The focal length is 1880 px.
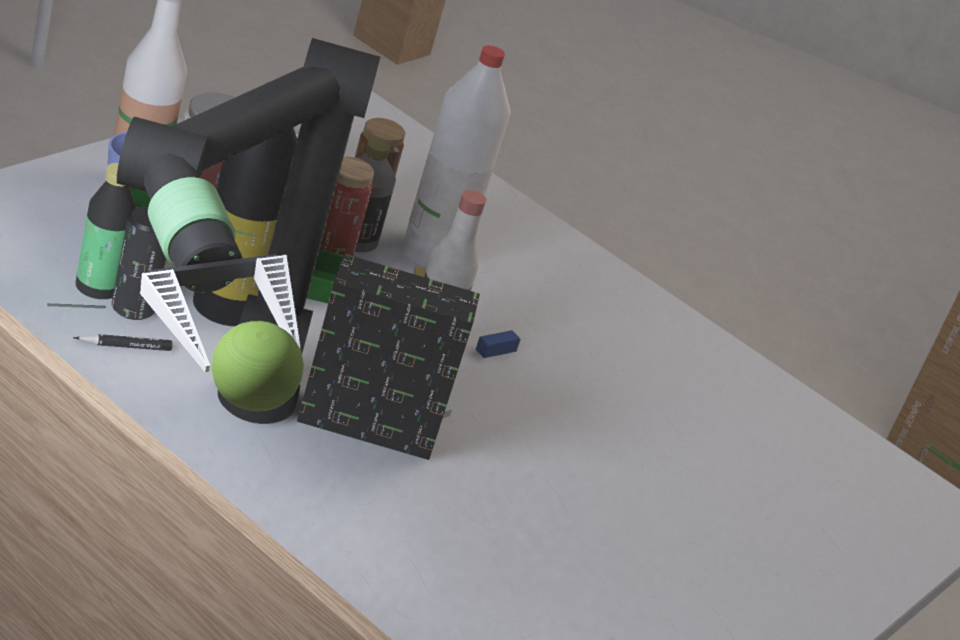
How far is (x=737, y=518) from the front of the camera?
2.241m

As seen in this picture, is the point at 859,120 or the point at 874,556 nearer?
the point at 874,556

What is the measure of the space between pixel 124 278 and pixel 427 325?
0.391 metres

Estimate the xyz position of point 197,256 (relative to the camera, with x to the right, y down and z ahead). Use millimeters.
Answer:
(-264, -59, 1756)

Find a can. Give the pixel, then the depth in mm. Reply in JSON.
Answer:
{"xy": [134, 263], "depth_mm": 2197}

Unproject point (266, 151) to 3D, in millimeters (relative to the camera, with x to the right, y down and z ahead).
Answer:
(-245, -194, 2158)

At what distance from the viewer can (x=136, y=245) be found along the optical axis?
2.184 m

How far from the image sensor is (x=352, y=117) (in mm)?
2033

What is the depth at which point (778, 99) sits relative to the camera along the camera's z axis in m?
4.937

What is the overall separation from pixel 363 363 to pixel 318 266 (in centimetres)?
34.6

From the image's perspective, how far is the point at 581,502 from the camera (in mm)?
2187

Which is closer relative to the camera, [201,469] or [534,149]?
[201,469]

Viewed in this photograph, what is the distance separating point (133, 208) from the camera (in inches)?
87.17

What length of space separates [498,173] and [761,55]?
4.072ft

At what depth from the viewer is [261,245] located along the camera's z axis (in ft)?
7.307

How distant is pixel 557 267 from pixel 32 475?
931mm

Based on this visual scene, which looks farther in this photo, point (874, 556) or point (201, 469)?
point (874, 556)

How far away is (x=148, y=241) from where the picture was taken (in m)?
2.179

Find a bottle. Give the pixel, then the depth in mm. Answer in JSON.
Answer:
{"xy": [459, 153], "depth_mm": 2413}
